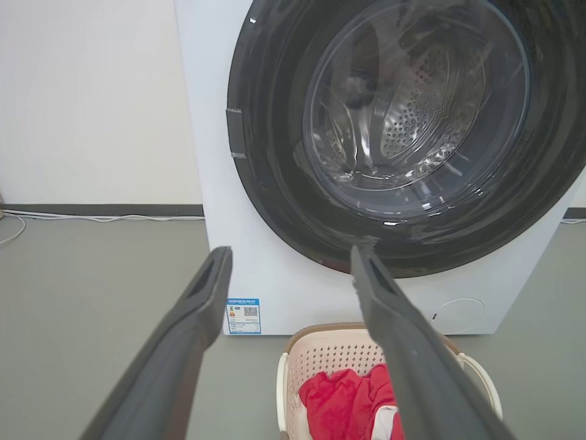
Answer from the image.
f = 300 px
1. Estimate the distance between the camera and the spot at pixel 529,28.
About 356 mm
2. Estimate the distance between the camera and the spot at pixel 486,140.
About 460 mm
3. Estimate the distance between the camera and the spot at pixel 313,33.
About 361 mm
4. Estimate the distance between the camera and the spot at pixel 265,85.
About 376 mm
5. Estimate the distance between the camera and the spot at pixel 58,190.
About 1138 mm
